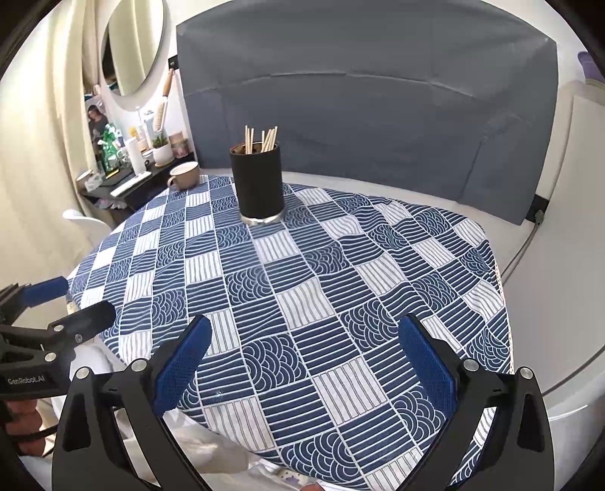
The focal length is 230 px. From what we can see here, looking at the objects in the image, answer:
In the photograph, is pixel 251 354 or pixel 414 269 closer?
pixel 251 354

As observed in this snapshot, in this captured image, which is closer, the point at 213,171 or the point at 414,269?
the point at 414,269

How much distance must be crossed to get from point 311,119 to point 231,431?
68.6 centimetres

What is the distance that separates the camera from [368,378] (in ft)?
0.84

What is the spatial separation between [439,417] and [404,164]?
1.881 feet

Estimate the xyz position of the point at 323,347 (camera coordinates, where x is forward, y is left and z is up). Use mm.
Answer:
(296, -29, -130)

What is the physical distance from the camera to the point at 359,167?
2.000 feet

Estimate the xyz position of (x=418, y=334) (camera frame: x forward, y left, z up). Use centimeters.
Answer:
(9.2, -5.3, -3.8)

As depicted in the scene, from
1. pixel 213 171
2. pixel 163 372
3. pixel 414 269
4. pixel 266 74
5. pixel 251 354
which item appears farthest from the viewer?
pixel 213 171

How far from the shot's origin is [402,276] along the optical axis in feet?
1.23

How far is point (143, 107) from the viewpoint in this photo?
27.56 inches

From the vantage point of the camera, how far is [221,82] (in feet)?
1.84

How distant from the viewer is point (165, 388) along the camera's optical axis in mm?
63

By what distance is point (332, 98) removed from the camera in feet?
1.65

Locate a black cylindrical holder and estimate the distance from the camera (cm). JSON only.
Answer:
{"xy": [259, 184], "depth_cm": 45.6}

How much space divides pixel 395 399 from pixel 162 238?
0.57 m

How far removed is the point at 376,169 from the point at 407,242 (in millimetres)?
257

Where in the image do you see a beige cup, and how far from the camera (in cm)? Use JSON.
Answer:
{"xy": [185, 175], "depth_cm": 64.4}

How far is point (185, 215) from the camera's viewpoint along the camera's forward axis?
0.56 m
